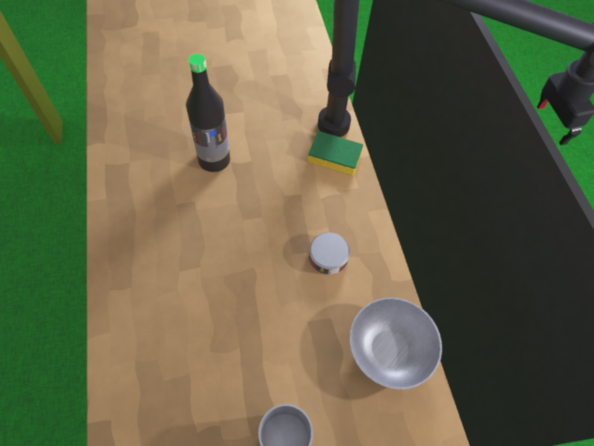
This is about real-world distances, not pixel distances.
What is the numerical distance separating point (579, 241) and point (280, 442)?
0.652 m

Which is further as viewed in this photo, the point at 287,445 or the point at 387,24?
the point at 387,24

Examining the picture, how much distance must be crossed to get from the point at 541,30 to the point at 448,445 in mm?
768

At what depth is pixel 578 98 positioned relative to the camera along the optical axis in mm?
1008

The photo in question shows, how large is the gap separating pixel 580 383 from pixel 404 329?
0.360 m

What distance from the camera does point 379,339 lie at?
0.951 meters

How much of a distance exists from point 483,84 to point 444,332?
81.1cm

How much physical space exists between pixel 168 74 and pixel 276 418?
89.3cm

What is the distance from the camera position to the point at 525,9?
0.866 meters

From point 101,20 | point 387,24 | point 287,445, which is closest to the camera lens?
point 287,445

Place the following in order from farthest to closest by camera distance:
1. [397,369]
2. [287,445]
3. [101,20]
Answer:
[101,20]
[397,369]
[287,445]

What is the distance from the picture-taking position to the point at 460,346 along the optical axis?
1.467 meters

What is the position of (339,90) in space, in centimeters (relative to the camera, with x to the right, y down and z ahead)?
(9.3, -28.9, 106.1)

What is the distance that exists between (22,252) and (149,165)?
3.871ft

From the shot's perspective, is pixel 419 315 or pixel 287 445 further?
pixel 419 315

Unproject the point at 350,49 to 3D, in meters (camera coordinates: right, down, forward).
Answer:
(0.108, -0.349, 0.981)

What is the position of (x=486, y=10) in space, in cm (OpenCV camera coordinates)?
(33.8, -37.9, 86.6)

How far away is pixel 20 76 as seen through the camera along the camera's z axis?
6.206ft

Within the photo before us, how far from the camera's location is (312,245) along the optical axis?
39.75 inches

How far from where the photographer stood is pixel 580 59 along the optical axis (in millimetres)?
968

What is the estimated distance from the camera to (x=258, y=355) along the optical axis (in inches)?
36.58

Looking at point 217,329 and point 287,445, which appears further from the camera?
point 217,329

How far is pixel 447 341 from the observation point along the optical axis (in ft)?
5.117
